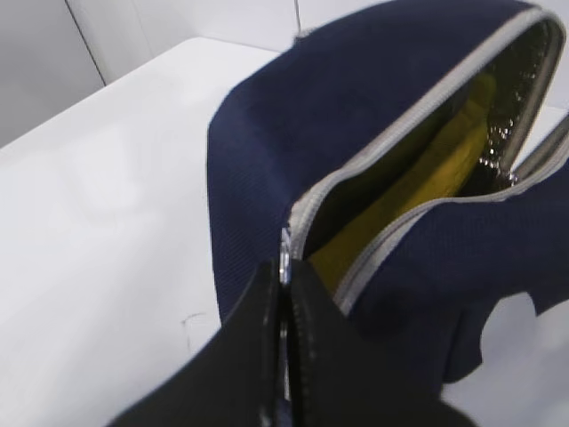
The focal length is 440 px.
Query: i need the depth for the point at (304, 29)
Result: 66.3 centimetres.
Query: how far is the point at (116, 367) from the point at (76, 164) in real life
Result: 29.0 centimetres.
Query: From where the camera sits, does the point at (116, 367) lie nearer than the point at (164, 73)? Return a boolean.
Result: True
Query: depth check: the point at (76, 164) vs the point at (97, 39), which is farther
Result: The point at (97, 39).
Query: Say which is more distant from the camera: the point at (54, 199) or the point at (74, 48).
Result: The point at (74, 48).
Query: Estimate, in the real 3D scene, the distance from the point at (74, 48) to the point at (164, 73).
Result: 55.5 centimetres.
